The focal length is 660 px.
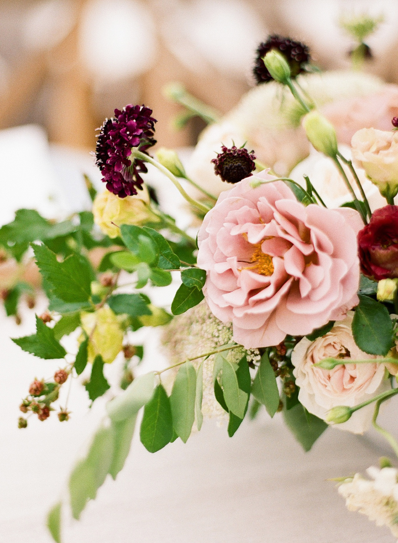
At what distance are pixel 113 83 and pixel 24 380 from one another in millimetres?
2460

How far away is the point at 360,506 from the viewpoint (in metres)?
0.38

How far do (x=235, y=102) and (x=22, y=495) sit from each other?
51.9 inches

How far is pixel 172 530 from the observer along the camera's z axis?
58cm

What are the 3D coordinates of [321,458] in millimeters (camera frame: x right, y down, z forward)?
(118, 181, 653)

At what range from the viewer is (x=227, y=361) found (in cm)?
48

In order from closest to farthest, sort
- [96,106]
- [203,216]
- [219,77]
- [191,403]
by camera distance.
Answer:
1. [191,403]
2. [203,216]
3. [219,77]
4. [96,106]

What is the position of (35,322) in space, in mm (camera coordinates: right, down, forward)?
(-132, 41, 533)

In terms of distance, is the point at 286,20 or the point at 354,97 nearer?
the point at 354,97

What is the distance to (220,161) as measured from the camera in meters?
0.48

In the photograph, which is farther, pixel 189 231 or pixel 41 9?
pixel 41 9

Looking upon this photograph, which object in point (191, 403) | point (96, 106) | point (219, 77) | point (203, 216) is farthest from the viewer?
point (96, 106)

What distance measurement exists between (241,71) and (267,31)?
226 mm

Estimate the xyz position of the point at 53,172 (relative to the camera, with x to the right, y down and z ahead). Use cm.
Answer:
(-26, -18, 115)

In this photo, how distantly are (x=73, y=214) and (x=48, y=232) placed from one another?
3cm

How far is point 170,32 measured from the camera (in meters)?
1.79

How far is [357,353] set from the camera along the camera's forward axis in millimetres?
474

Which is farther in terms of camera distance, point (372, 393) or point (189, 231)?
point (189, 231)

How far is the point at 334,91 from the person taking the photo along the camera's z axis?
64 centimetres

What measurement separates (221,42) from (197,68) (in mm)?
1435

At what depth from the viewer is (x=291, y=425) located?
0.58 meters

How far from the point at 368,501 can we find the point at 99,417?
40cm

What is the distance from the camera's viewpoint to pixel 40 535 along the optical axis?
569 millimetres
